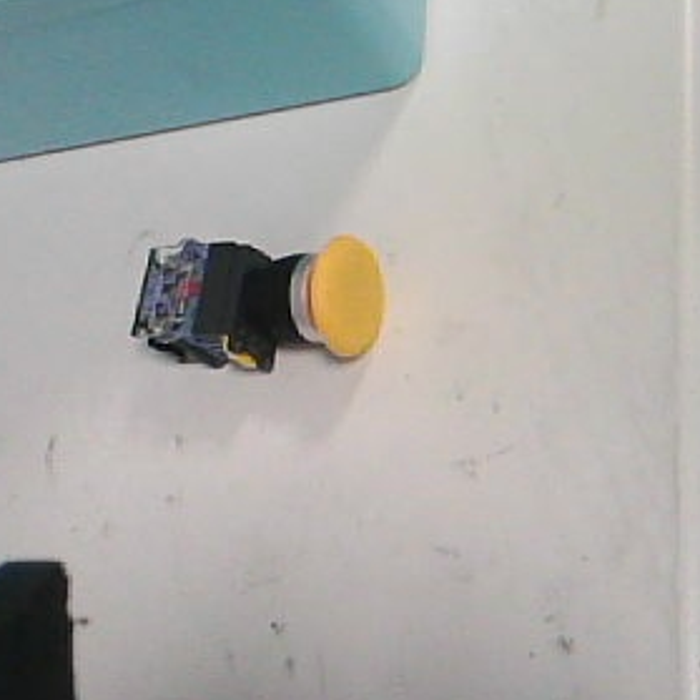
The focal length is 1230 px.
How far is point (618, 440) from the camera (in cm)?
36.2
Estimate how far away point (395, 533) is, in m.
0.374
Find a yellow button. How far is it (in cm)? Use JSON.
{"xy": [347, 274], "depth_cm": 38.9}
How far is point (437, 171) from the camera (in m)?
0.423
